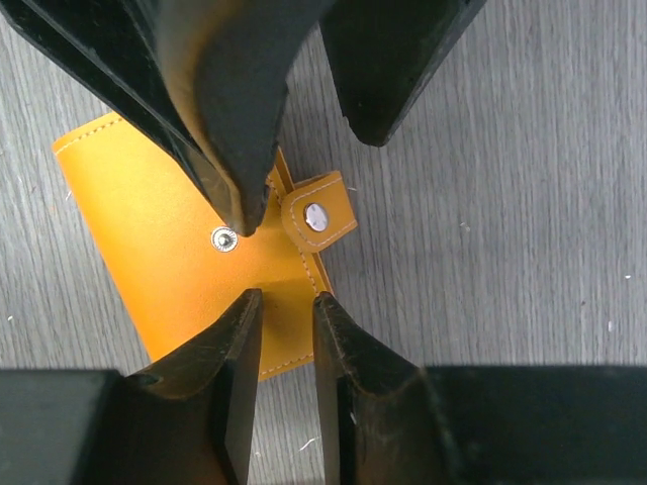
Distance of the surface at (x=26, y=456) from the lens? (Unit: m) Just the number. 0.028
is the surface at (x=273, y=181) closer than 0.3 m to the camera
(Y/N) Y
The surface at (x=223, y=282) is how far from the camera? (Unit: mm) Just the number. 147
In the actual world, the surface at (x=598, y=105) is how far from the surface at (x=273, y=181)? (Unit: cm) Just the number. 13.0
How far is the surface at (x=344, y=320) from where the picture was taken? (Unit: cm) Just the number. 11.3
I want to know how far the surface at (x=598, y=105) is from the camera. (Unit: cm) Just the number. 17.5
